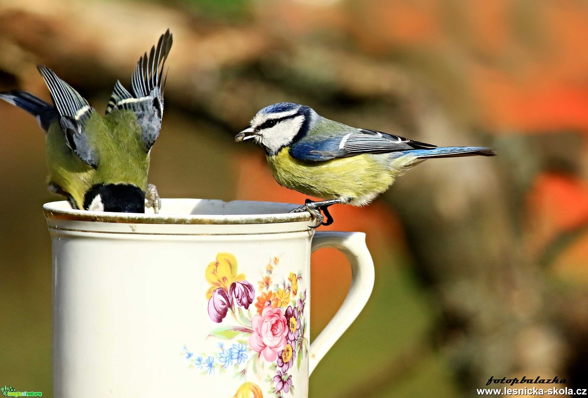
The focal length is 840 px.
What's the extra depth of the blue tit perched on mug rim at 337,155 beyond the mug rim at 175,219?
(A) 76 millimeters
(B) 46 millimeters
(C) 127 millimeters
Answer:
C
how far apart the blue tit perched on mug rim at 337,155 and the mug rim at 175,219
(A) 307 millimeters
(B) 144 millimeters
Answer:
B
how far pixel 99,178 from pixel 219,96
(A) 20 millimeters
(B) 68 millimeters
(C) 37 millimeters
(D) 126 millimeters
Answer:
D
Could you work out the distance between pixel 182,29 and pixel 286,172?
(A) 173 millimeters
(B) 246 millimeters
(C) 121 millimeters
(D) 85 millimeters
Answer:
A
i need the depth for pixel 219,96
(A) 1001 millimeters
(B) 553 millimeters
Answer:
B
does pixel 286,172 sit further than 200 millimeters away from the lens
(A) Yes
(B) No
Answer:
A
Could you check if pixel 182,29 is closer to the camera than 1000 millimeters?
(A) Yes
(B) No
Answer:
A
